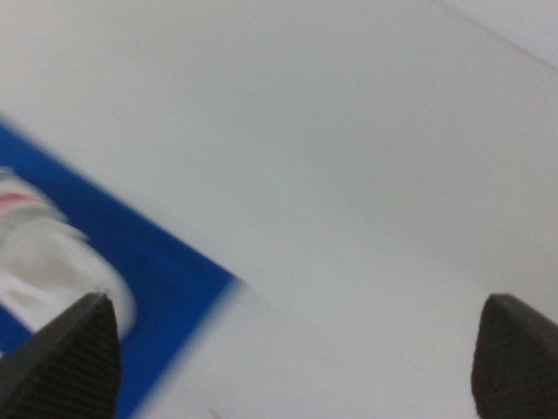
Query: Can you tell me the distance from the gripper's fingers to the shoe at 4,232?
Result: 23.8 cm
